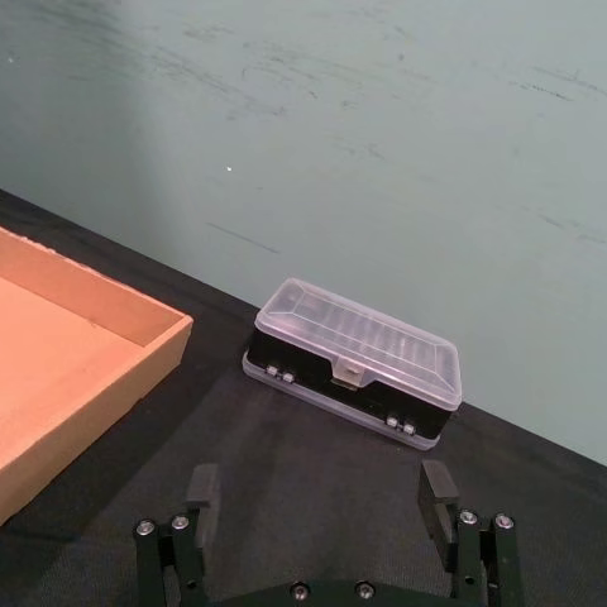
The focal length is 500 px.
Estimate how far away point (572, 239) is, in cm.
59.1
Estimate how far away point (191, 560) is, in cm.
12.4
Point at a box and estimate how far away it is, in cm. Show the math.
Pixel: (349, 359)
Endpoints: (256, 321), (458, 405)
Size in the image = sqrt((458 - 256)**2 + (405 - 321)**2) = 219 px
True size ~ 15.0 cm
Distance from the camera = focal length * true size / size in the image = 500 * 15.0 / 219 = 34.2 cm
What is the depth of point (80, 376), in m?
0.31
